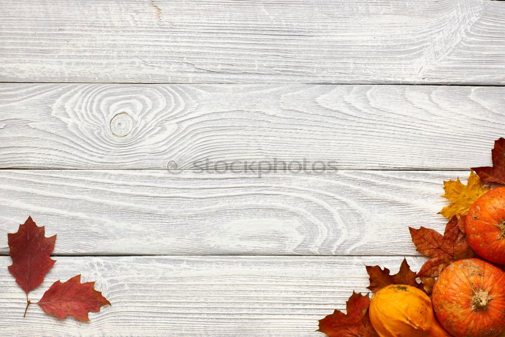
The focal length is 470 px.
(1) What depth would a depth sensor at the camera report for point (233,185), in m? No need to be exact. Answer in a sentence.
Solution: The camera depth at point (233,185) is 0.68 m.
(2) Work out how far the orange maple leaf at pixel (441,246) is from the yellow maple leaf at pixel (462,195). Measure in m. No need to be exact. Answer in a sentence.
Solution: The real-world distance between the orange maple leaf at pixel (441,246) and the yellow maple leaf at pixel (462,195) is approximately 0.08 m.
(3) Tell me the distance from the viewpoint to the yellow maple leaf at pixel (462,195). Measure in m. No need to be exact. Answer in a sentence.
Solution: The depth of the yellow maple leaf at pixel (462,195) is 0.67 m.
(4) need distance point (233,185) to point (490,210)
Measure in m. No need to be exact. Answer in a sentence.
Solution: In the real scene, point (233,185) and point (490,210) are separated by 0.35 m, point to point.
(5) Depth reading at the orange maple leaf at pixel (441,246), in m? No need to be exact. Answer in a sentence.
Solution: From the look of it, the orange maple leaf at pixel (441,246) is 0.66 m from the camera.
(6) Estimate the camera's range to point (490,210). Measure in m. No need to be exact. Answer in a sentence.
Solution: Along the camera's viewing axis, point (490,210) is 0.62 m out.
(7) Please tell me the depth of point (211,153) as seen from the camera. Measure in m. No need to be exact. Answer in a sentence.
Solution: Looking through the camera, point (211,153) is about 0.68 m away.
